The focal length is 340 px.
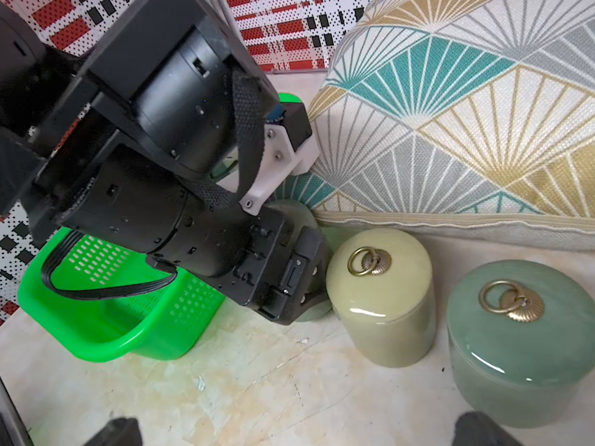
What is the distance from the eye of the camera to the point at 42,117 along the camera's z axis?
0.486 feet

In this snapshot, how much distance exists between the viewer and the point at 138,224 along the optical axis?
0.180 m

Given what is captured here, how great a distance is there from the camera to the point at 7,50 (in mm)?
143

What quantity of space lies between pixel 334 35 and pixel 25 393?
29.53 inches

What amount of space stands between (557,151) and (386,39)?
162 mm

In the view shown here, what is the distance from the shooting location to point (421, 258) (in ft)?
0.804

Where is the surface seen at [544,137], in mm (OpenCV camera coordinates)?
(159, -51, 226)

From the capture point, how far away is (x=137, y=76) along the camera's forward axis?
5.94 inches

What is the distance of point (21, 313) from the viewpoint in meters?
0.532

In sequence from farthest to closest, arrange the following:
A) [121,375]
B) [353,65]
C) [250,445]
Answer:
1. [121,375]
2. [353,65]
3. [250,445]

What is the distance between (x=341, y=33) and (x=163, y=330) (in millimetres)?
619

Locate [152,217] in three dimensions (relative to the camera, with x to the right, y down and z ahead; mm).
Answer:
(-79, -3, 183)

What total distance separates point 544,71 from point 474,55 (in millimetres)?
48

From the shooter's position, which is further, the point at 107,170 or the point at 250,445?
the point at 250,445

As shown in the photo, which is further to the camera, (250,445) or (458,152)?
(250,445)

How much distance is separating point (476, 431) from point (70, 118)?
0.583ft

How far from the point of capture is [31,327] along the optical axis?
19.66 inches

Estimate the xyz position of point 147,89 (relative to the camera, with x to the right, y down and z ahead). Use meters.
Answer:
(-0.068, -0.056, 0.155)

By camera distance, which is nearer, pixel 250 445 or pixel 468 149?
pixel 468 149

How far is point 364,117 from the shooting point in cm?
28.9

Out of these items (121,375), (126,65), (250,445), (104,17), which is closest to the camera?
(126,65)

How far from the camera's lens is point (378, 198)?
0.283 m

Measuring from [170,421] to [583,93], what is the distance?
41.7 cm
